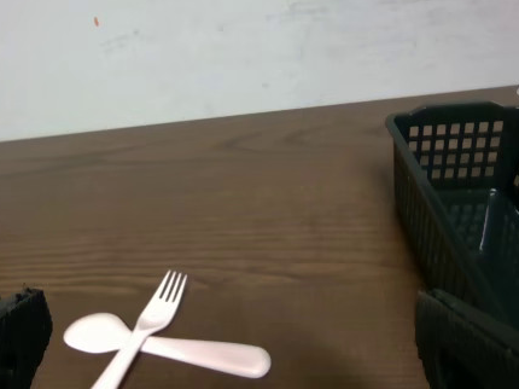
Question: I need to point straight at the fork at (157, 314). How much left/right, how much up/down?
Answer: The move is 53 millimetres to the left and 161 millimetres down.

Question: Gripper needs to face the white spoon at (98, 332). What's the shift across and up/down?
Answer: Translate 97 millimetres to the left and 168 millimetres down.

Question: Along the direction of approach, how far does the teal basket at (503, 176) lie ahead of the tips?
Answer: Looks like 257 millimetres.

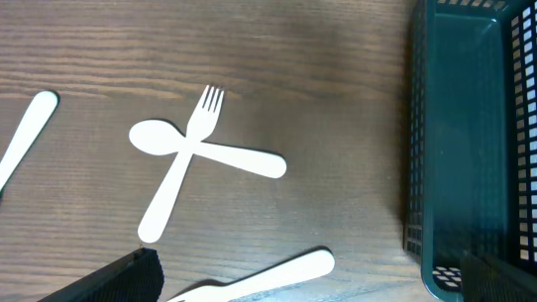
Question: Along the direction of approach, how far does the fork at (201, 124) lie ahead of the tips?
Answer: Looks like 234 millimetres.

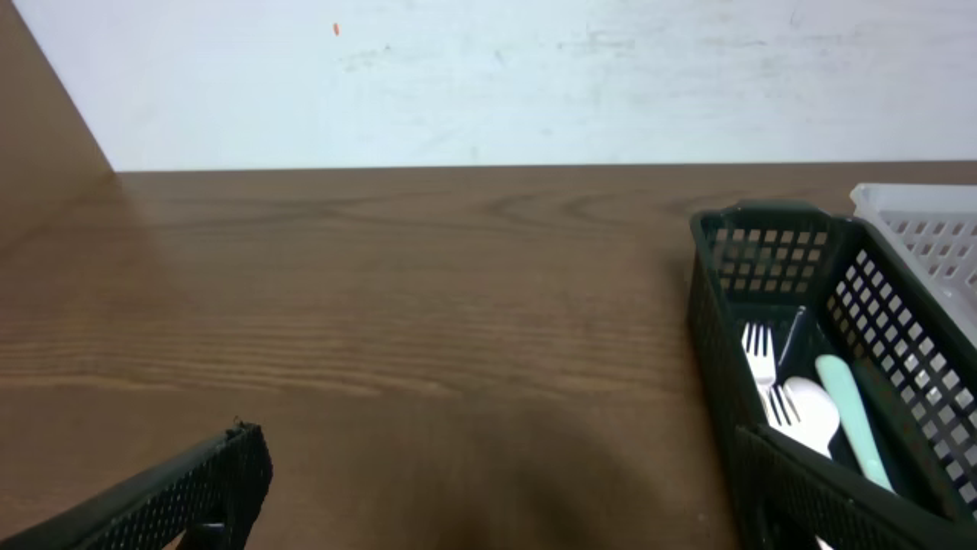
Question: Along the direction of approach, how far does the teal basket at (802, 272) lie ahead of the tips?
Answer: Looks like 284 millimetres.

